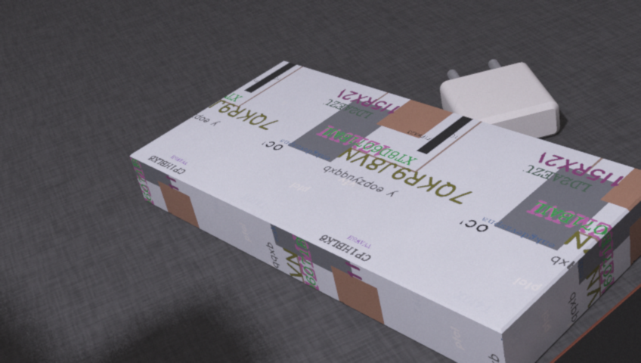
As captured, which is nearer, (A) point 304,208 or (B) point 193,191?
(A) point 304,208

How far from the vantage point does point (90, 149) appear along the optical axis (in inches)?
18.20

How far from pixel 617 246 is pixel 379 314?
79 mm

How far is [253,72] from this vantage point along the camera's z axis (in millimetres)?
497

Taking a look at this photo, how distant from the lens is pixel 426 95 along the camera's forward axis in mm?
444

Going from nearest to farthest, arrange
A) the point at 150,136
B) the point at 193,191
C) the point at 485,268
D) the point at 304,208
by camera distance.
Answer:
1. the point at 485,268
2. the point at 304,208
3. the point at 193,191
4. the point at 150,136

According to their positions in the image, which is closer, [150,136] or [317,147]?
[317,147]

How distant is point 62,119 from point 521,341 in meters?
0.290

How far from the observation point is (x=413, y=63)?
1.548 feet

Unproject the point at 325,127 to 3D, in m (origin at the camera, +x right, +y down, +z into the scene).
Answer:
(0.002, -0.021, 0.390)

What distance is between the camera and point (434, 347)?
0.308 metres

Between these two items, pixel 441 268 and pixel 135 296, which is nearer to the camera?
pixel 441 268

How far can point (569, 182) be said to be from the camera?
1.080 feet

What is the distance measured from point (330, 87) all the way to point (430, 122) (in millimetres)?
57

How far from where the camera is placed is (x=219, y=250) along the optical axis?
0.376m

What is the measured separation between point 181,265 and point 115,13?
27.3 cm

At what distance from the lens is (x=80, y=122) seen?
0.487 m

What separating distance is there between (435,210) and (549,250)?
44 mm

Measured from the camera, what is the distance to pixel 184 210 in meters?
0.392

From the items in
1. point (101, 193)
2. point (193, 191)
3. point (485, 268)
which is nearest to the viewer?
point (485, 268)

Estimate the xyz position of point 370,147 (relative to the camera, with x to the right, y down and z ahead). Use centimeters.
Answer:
(1.9, -1.3, 37.1)

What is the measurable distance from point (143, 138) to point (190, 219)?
8.5 cm

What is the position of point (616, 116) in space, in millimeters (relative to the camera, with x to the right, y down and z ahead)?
(120, -27, 401)
